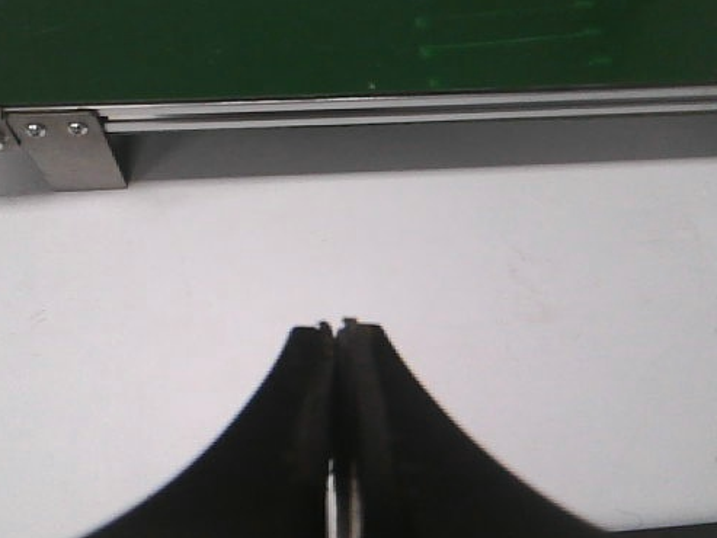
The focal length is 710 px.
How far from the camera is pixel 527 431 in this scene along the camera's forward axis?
32.0 cm

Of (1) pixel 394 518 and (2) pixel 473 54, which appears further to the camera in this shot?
(2) pixel 473 54

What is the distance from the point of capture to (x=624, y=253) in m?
0.35

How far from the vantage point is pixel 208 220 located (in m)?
0.34

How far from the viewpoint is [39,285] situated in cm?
31.7

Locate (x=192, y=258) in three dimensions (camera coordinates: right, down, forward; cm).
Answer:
(-7.7, -0.5, 32.9)

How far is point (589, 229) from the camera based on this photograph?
0.35m

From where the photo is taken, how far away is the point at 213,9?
290mm

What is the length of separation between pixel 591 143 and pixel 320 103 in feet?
0.53

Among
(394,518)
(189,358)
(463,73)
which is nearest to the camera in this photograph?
(394,518)

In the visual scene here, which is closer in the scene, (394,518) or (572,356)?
(394,518)

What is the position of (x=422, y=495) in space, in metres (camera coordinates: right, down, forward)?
(0.006, 0.021, 0.070)

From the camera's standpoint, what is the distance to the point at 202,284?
1.069 ft

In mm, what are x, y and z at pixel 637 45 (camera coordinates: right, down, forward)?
(119, -96, 304)

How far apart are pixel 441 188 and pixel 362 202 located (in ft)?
0.13

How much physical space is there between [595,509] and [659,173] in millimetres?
168

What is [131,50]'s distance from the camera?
280 mm

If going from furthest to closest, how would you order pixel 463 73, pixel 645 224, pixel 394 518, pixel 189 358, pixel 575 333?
pixel 645 224 > pixel 575 333 > pixel 189 358 > pixel 463 73 > pixel 394 518

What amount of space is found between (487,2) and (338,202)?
0.11 metres

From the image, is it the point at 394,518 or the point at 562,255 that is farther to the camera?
the point at 562,255

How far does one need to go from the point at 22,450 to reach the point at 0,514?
0.080 feet

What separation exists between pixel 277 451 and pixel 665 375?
0.970 feet

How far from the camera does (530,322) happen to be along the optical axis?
336mm
